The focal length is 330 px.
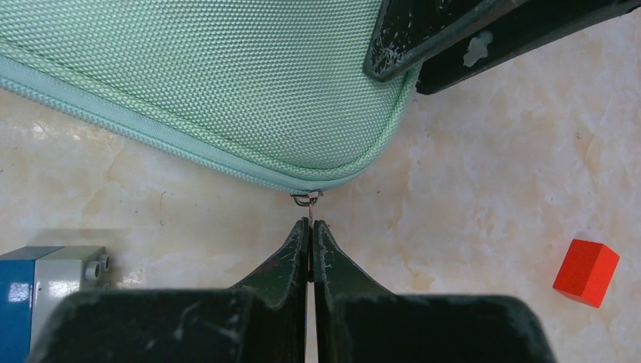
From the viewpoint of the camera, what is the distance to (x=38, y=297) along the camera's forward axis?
0.152m

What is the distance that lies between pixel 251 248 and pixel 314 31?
141 millimetres

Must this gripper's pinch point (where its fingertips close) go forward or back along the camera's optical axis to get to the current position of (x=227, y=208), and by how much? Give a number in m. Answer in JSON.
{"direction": "forward", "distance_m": 0.059}

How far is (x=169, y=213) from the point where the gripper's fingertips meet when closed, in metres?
0.101

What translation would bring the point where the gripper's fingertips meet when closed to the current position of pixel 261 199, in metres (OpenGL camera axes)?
(-0.035, 0.010, -0.065)

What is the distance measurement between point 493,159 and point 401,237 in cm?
10.4

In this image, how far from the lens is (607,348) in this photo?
314 mm

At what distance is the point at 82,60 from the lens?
10.1cm

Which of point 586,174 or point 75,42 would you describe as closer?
point 75,42

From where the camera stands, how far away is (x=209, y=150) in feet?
0.373

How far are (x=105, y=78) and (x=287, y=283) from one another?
0.087 meters

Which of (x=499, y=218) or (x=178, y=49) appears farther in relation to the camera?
(x=499, y=218)

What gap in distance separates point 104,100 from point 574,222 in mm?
365

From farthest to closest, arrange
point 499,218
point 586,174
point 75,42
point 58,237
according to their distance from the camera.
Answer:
1. point 586,174
2. point 499,218
3. point 58,237
4. point 75,42

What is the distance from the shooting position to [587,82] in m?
0.299

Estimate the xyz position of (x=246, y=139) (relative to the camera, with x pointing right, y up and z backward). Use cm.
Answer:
(-2.7, 1.6, -11.7)

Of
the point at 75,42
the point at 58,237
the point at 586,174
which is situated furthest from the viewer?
the point at 586,174

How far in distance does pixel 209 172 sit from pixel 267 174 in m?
0.098

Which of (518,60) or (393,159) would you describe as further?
(518,60)

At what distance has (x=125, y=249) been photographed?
191 millimetres

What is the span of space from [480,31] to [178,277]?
20.5 cm

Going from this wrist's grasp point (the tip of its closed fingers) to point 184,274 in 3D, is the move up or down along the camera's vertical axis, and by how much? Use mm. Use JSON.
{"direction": "down", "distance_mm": 36}

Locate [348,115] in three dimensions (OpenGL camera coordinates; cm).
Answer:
(1.1, 2.7, -12.9)

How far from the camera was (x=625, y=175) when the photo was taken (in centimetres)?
31.6

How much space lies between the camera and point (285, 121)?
12.1 cm

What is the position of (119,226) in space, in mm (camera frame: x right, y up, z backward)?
(-118, -25, -190)

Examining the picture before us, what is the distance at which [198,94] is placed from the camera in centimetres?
11.1
